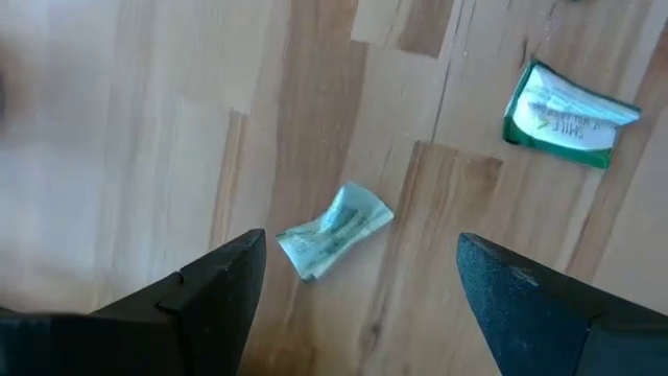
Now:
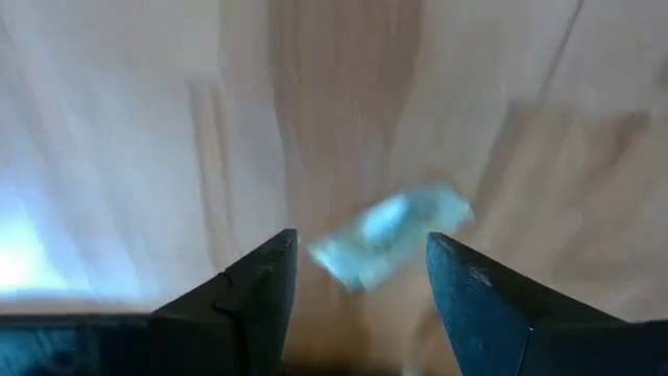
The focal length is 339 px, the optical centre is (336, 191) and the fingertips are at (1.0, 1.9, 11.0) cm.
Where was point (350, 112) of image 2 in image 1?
[319, 141]
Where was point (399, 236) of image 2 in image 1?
[345, 234]
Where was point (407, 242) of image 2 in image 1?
[351, 241]
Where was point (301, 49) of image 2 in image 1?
[296, 98]
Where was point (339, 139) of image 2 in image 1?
[311, 158]
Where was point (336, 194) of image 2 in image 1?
[304, 199]
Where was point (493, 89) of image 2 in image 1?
[402, 133]
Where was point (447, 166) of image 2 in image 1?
[378, 184]
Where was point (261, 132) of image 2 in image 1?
[265, 147]
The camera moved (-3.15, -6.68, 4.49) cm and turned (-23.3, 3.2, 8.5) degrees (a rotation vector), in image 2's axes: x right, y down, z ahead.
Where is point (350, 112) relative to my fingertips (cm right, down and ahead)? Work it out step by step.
Same point in image 1: (319, 141)
Lens distortion: small
Without the rotation = (319, 141) rotated by (23.3, -3.2, -8.5) degrees = (276, -13)
Parallax in y = -13 − 112 = -125 px
Pixels from centre = -13 − 191 = -204 px
Depth = (focal length × move down − pixels from centre × move ahead) ÷ parallax = (339 × (-6.68) − (-204) × 4.49) ÷ (-125) = (-2264.52 − (-915.96)) ÷ (-125) = -1348.56 ÷ (-125) = 10.8 cm
Right of the camera = (x − centre x) × depth ÷ focal length = (350 − 336) × 10.8 ÷ 339 = 0.4 cm
Down from the camera = (y − centre y) × depth ÷ focal length = (112 − 191) × 10.8 ÷ 339 = -2.5 cm
Offset = (right, down, depth) − fingertips = (0.4, -2.5, 10.8) − (1.0, 1.9, 11.0) = (-0.6, -4.4, -0.2) cm
Between the fingers? no
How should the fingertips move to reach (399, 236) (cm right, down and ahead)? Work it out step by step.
Same point in image 1: (345, 234)
Lens distortion: small
Without the rotation = (345, 234) rotated by (23.3, -3.2, -8.5) degrees = (322, 93)
Parallax in y = 93 − 236 = -143 px
Pixels from centre = 93 − 191 = -98 px
Depth = (focal length × move down − pixels from centre × move ahead) ÷ parallax = (339 × (-6.68) − (-98) × 4.49) ÷ (-143) = (-2264.52 − (-440.02)) ÷ (-143) = -1824.5 ÷ (-143) = 12.8 cm
Right of the camera = (x − centre x) × depth ÷ focal length = (399 − 336) × 12.8 ÷ 339 = 2.4 cm
Down from the camera = (y − centre y) × depth ÷ focal length = (236 − 191) × 12.8 ÷ 339 = 1.7 cm
Offset = (right, down, depth) − fingertips = (2.4, 1.7, 12.8) − (1.0, 1.9, 11.0) = (1.4, -0.2, 1.8) cm
Between the fingers? no
